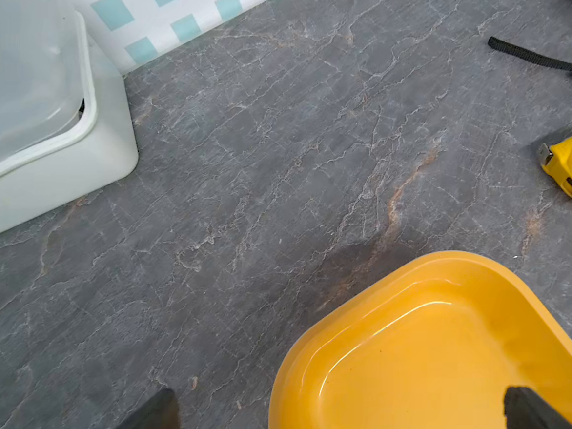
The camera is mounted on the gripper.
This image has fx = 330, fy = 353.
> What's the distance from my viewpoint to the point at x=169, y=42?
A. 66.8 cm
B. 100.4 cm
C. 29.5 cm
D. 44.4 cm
D. 44.4 cm
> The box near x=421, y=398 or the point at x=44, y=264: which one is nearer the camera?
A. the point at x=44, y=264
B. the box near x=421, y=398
B. the box near x=421, y=398
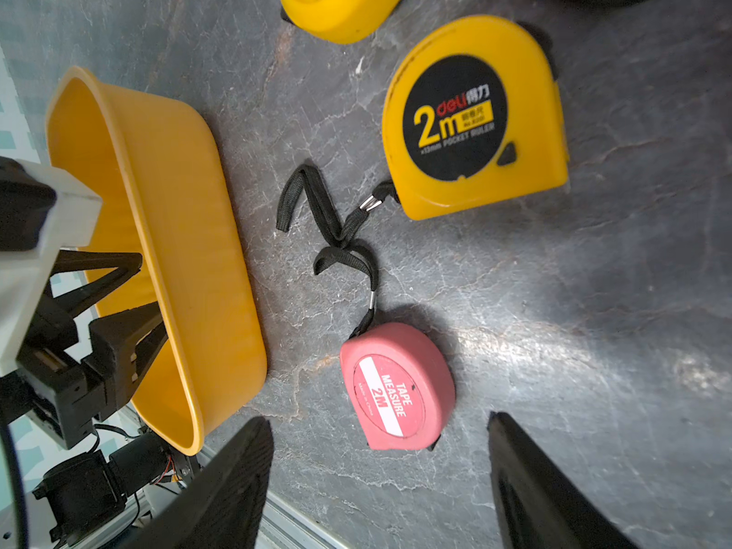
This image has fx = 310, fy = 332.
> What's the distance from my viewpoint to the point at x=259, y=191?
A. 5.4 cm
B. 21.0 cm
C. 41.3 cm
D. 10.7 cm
B. 21.0 cm
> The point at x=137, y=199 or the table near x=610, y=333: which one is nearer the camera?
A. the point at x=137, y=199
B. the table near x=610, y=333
B. the table near x=610, y=333
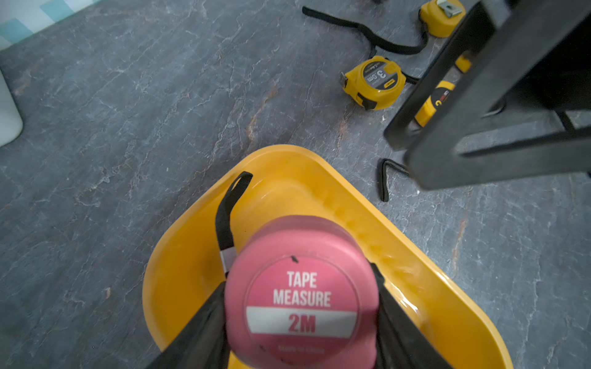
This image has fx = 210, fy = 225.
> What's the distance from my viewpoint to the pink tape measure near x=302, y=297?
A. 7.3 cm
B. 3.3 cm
A. 7.3 cm
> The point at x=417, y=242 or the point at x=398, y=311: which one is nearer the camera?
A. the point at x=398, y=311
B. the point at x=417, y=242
A. the point at x=398, y=311
